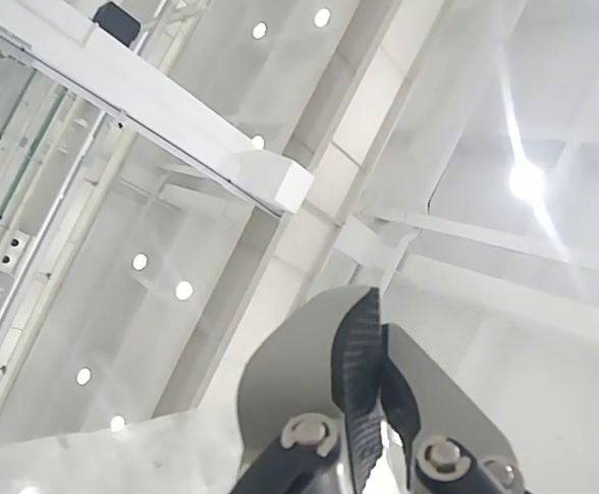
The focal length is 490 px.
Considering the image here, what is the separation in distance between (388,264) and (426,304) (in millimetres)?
1068

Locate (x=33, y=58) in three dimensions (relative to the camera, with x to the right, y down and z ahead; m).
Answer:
(-3.144, -2.205, 6.586)

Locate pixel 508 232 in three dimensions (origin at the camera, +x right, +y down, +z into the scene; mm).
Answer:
(3192, -251, 7211)

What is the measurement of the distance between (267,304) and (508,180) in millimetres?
4333

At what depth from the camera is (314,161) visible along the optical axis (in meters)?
8.154

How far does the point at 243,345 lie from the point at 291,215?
2.239 metres

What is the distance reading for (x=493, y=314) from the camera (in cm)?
693.4

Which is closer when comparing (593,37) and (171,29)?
(593,37)

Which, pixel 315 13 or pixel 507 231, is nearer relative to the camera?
pixel 507 231

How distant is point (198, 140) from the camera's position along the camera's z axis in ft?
24.891

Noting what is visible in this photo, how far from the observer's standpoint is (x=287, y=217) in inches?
315.65

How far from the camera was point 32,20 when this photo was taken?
20.956ft

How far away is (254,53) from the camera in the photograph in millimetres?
10207

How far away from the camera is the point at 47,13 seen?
6.425 m

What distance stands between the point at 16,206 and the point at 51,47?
176.27 inches

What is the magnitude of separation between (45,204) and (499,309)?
8361mm

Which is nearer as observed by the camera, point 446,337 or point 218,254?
point 446,337

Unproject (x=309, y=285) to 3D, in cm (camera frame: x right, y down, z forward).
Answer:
(17.3, 65.5, 836.4)

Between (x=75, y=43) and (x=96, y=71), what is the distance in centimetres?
35.5

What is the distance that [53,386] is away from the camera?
10462 mm

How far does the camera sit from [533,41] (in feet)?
26.258
